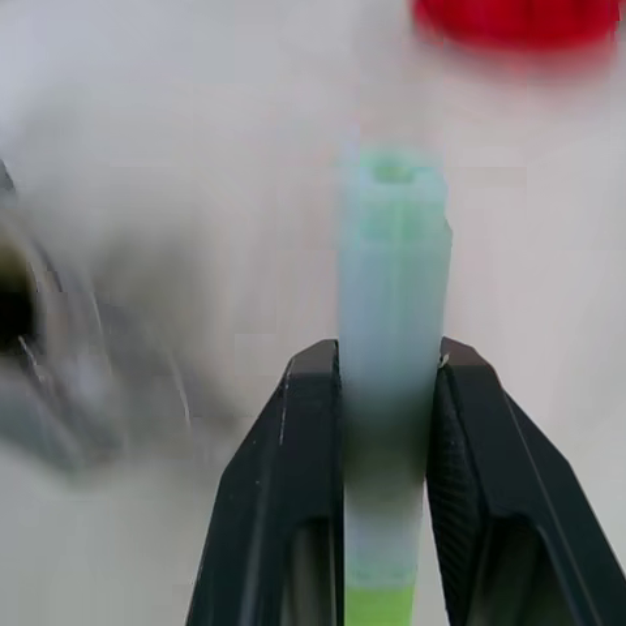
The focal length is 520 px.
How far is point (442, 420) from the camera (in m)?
0.07
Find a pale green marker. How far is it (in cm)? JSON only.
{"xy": [395, 238], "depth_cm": 6.9}
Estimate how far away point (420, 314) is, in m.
0.07
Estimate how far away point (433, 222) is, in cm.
7.0
